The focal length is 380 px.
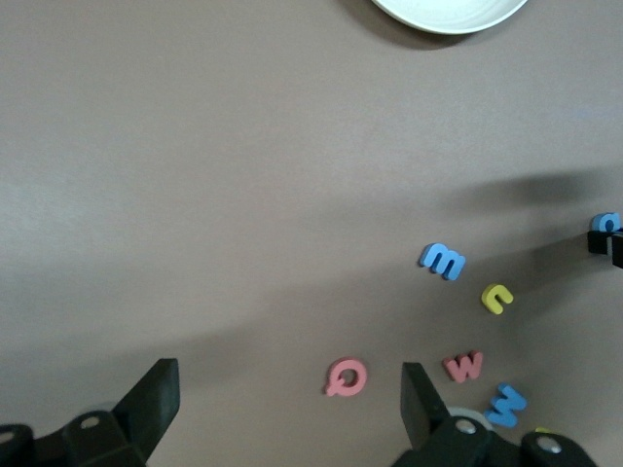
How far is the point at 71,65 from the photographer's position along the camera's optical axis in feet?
0.900

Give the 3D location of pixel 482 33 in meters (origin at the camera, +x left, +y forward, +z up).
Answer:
(-0.149, 0.333, 0.182)

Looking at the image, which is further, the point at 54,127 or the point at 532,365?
the point at 532,365

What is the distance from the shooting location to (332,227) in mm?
321

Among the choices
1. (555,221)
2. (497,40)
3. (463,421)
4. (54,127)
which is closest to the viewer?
(463,421)

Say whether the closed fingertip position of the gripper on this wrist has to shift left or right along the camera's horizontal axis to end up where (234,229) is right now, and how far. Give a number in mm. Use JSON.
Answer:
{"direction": "left", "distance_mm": 55}

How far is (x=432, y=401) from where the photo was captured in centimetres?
11.9

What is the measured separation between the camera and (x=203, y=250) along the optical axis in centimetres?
30.2

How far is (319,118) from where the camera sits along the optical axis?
312 millimetres

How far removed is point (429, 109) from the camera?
12.95 inches

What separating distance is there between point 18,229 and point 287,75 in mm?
235

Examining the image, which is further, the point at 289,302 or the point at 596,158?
the point at 596,158

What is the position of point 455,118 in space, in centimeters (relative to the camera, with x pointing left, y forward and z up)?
(-12.5, 33.4, 10.6)

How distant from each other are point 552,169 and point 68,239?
42.4cm

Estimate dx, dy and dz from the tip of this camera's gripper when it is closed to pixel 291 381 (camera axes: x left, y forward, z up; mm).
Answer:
(10, 160, -62)

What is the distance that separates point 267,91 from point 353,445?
0.316 m

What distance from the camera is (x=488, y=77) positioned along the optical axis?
337 millimetres

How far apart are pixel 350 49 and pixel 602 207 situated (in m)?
0.290

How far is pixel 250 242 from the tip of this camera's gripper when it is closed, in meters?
0.162

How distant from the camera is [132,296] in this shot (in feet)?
0.968

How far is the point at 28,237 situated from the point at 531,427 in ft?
1.576

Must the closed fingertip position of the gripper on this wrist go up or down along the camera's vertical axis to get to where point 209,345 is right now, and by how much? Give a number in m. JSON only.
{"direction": "down", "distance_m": 0.027}

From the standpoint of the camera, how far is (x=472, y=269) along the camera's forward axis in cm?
34.9

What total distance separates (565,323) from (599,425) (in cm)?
12.0

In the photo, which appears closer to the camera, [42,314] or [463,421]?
[463,421]

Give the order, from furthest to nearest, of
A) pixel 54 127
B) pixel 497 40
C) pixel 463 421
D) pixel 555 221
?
pixel 555 221, pixel 497 40, pixel 54 127, pixel 463 421

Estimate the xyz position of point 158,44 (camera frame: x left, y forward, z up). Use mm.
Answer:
(119, 284, 147)
